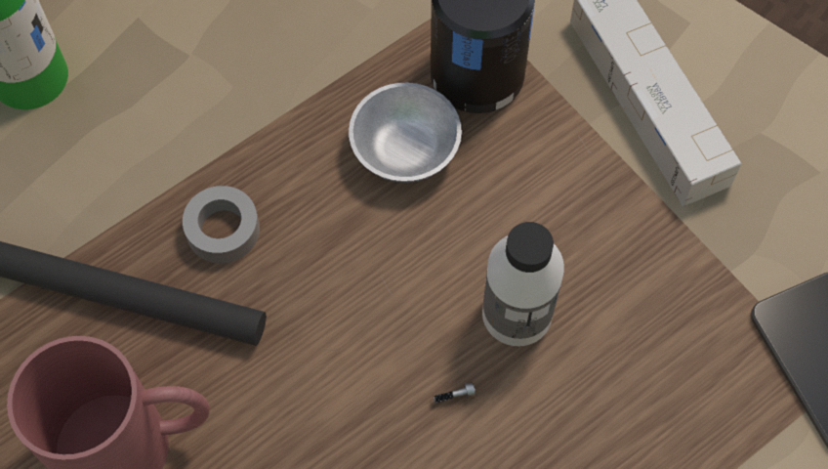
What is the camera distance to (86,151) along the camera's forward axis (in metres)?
1.002

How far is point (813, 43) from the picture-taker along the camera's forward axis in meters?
1.905

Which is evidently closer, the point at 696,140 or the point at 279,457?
the point at 279,457

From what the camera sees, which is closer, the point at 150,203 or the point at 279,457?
the point at 279,457

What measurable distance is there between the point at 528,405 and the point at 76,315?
0.330m

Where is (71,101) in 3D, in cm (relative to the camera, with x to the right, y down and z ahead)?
(-26.6, -10.4, 102.1)

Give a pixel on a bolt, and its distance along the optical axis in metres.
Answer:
(457,393), 0.910 metres

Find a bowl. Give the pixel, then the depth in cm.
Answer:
(404, 132), 100.3 cm

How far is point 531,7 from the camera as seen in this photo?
92.7 centimetres

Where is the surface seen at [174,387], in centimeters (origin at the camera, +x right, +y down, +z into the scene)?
(-15.0, 9.6, 82.2)

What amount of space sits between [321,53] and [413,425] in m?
0.313

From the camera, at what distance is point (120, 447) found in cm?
80.5

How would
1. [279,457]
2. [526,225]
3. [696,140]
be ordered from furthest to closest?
[696,140] > [279,457] > [526,225]

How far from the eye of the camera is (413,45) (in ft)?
3.417

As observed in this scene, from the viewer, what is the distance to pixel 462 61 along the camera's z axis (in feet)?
3.112

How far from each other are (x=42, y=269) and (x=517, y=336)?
0.340 m

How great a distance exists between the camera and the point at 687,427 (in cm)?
90.8

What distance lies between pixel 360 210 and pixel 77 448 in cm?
26.5

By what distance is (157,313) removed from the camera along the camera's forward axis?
92.4 cm
